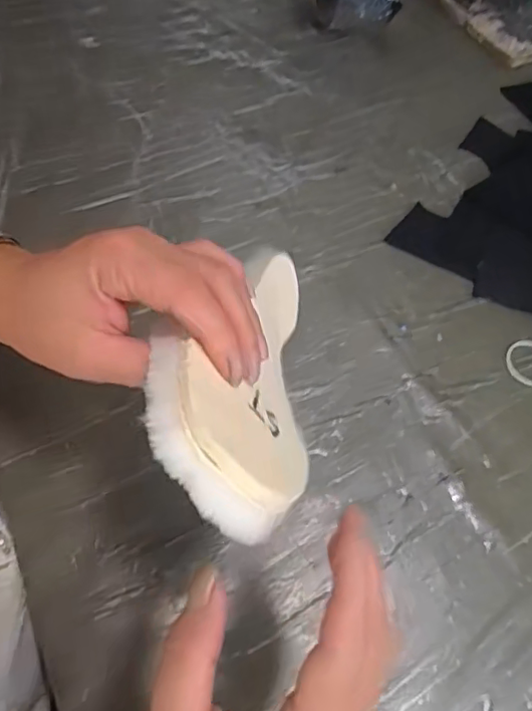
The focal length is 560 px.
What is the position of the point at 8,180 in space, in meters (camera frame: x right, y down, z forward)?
(-0.239, -0.164, 0.507)

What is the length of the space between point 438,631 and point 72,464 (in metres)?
0.269

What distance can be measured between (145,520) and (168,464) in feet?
0.701

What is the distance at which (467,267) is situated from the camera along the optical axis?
515 mm

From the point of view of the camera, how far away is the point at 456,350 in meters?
0.483

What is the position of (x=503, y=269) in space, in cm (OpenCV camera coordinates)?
(22.2, -8.2, 51.4)

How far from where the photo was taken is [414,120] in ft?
1.945

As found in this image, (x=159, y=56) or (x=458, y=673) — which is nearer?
(x=458, y=673)

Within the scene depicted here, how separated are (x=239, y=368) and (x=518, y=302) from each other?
0.358m

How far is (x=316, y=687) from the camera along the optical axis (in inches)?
8.70

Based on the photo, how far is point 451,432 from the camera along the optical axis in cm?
45.2

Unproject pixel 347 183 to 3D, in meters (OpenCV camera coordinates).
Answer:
(0.083, -0.176, 0.547)

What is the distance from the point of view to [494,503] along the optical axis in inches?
17.08

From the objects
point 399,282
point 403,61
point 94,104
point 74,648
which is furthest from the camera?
point 403,61

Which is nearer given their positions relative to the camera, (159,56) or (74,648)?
(74,648)

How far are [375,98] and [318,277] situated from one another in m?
0.249

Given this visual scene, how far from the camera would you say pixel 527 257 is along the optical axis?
520 millimetres

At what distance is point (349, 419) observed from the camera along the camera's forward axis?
452 mm

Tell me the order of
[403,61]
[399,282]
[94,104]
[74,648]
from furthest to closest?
1. [403,61]
2. [94,104]
3. [399,282]
4. [74,648]

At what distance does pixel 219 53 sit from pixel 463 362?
0.432 m

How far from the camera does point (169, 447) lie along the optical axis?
0.208 m

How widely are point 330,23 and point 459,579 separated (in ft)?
1.945
